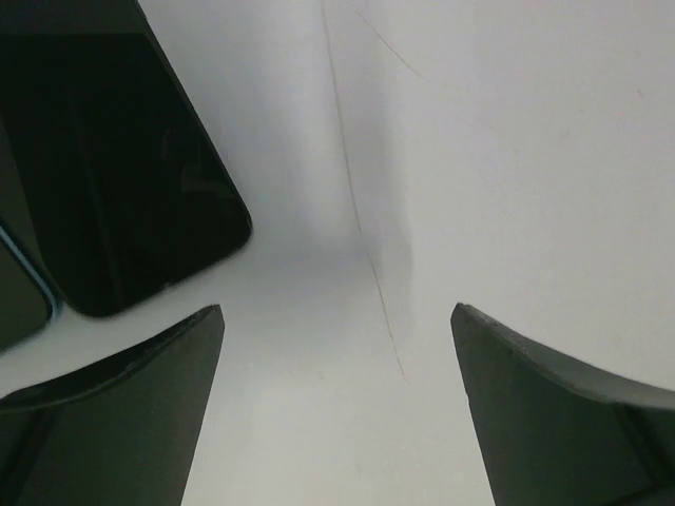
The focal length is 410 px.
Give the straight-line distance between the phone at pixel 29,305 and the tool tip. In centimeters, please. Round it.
11 centimeters
